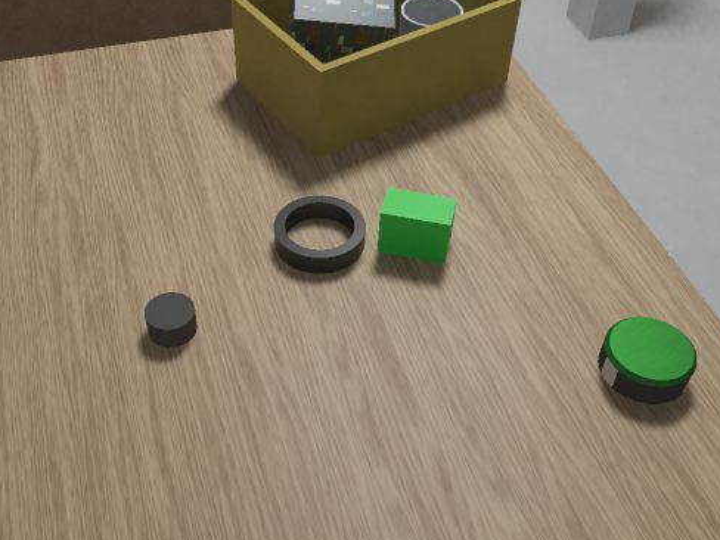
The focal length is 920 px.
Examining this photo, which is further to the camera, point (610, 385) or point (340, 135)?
point (340, 135)

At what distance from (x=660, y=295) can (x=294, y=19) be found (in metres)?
0.517

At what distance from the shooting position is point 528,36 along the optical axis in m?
2.533

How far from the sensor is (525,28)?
2560mm

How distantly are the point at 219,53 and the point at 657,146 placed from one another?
1.297m

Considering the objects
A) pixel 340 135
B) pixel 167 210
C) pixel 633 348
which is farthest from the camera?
pixel 340 135

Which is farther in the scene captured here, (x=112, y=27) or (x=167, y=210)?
(x=112, y=27)

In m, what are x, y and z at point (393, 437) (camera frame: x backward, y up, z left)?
(-0.827, -0.152, -0.030)

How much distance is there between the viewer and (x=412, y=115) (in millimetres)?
1165

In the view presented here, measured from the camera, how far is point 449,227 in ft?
3.122

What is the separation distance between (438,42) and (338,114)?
0.499 feet

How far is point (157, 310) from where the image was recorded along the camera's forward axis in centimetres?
88.8

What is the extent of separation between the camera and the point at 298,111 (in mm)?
1106

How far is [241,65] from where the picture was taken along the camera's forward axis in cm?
119.1

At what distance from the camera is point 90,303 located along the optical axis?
927 millimetres

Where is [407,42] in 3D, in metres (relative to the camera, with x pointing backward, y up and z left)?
(-1.079, 0.266, -0.055)

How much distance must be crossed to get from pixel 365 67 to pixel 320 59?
11.0 centimetres
